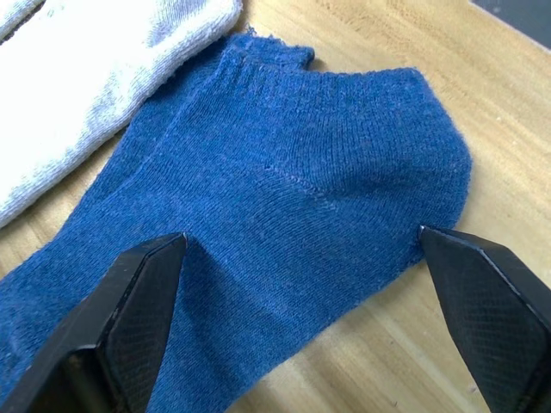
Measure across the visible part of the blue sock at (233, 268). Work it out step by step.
Real size ≈ 9.7 cm
Edges: (126, 130), (297, 351)
Size in pixels = √((297 - 126)² + (351 - 130)²) = 279 px
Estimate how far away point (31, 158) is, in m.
0.131
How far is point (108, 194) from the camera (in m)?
0.116
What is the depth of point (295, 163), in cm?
10.3
